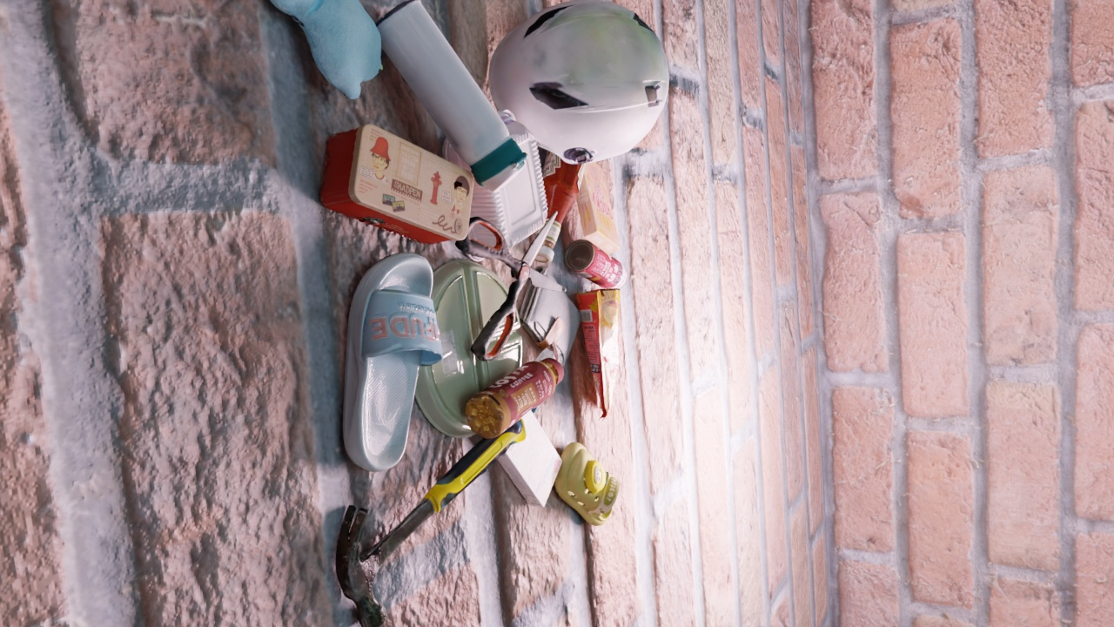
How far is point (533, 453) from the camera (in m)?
1.121
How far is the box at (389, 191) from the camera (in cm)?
88.4
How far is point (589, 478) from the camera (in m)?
1.225
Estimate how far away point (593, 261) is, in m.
1.282
